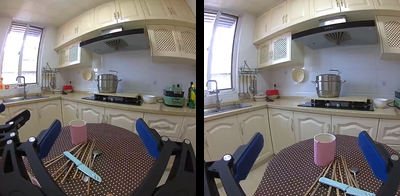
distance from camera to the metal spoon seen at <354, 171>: 32 cm
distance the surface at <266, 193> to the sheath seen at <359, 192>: 26 cm
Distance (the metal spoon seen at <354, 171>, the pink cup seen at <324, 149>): 14 cm
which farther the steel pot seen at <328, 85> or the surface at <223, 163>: the steel pot seen at <328, 85>
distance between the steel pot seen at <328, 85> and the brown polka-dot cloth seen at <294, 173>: 95 cm
